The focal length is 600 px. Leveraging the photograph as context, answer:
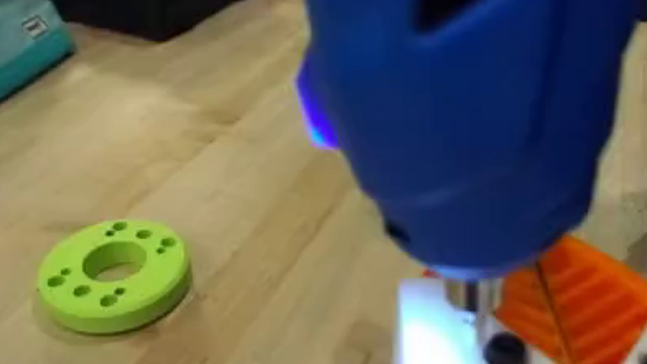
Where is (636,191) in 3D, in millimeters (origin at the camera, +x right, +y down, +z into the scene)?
(276, 8, 509)

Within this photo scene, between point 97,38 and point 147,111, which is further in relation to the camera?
point 97,38

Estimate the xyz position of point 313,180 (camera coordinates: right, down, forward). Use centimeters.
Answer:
(-0.7, -0.1, 50.3)

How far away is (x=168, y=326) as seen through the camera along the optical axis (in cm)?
37.1

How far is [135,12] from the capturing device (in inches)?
27.70

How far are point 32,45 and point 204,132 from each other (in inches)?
8.38

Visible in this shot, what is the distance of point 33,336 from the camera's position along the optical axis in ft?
1.19

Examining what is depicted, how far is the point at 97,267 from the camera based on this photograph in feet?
1.31

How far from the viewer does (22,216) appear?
45.4 cm

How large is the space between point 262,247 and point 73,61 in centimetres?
36.7

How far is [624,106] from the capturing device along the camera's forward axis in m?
0.64

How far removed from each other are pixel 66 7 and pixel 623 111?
25.58 inches

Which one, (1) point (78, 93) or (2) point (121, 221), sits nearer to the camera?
(2) point (121, 221)

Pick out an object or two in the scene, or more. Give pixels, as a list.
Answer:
- lime-green ring holder (114, 272)

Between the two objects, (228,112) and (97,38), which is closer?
(228,112)

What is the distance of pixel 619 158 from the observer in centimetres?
55.1

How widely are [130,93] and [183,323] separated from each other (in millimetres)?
315

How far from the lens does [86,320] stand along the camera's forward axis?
354 mm
